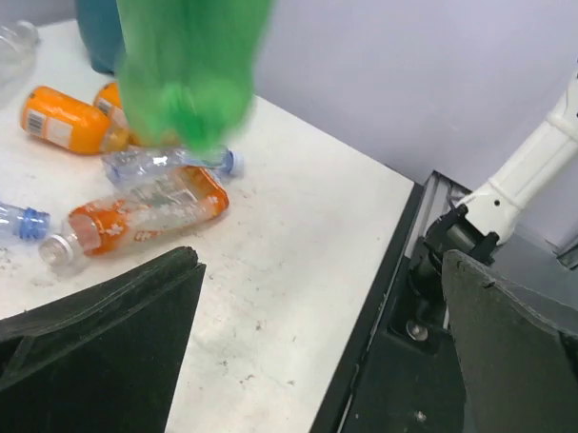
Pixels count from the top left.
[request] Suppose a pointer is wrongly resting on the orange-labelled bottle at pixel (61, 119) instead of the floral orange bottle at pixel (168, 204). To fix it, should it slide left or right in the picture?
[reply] right
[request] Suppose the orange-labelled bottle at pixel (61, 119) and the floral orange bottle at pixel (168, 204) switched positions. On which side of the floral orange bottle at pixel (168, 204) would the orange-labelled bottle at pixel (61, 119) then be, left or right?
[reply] right
